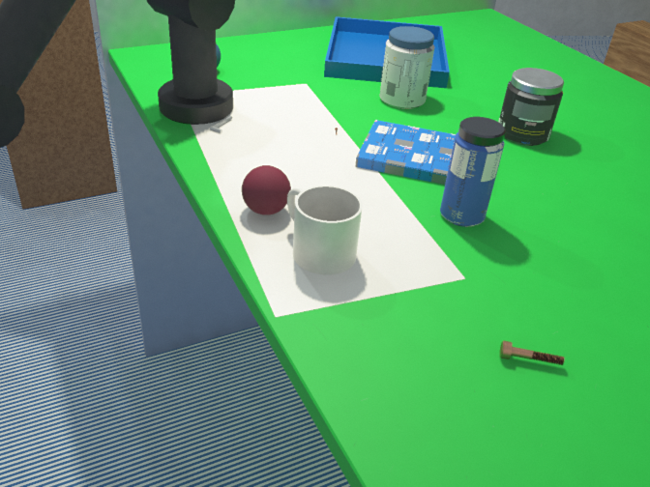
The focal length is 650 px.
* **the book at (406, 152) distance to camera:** 101.7 cm
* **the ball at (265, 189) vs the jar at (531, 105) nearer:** The ball
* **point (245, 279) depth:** 77.6 cm
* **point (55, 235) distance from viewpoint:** 227.6 cm
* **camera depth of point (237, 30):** 142.0 cm
